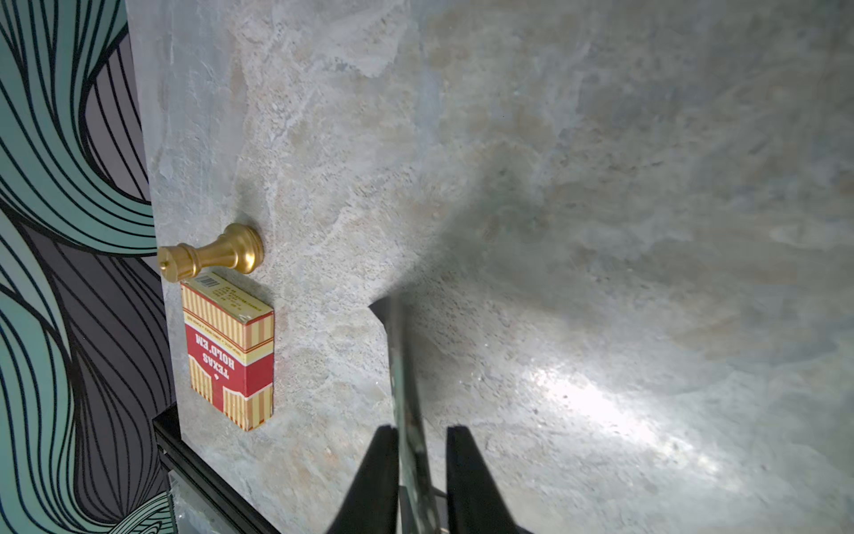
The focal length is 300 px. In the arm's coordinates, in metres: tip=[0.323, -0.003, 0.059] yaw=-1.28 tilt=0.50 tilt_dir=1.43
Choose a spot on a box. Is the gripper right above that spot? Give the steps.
Box: pixel (228, 351)
Where the gripper would land: (471, 359)
Gap right in the picture ≈ -0.156 m
Gap up in the picture ≈ -0.024 m (measured parallel to the ground, though from here the point appears above the landing spot)
Picture right, in the arm's axes = (cos(yaw), sin(yaw)) = (cos(-1.28), sin(-1.28)) = (0.287, -0.958)
Picture up, in the arm's axes = (-sin(yaw), cos(yaw)) = (0.958, 0.287)
Move = gap right × picture right + gap up × picture up = -0.156 × (0.287, -0.958) + (-0.024) × (0.958, 0.287) = (-0.068, 0.143) m
Goal = tip + move = (0.323, -0.003) + (-0.068, 0.143) = (0.255, 0.140) m
Distance to move = √((-0.068)² + 0.143²) = 0.158 m
Lined up (within 0.02 m)? 0.158 ≥ 0.02, so no
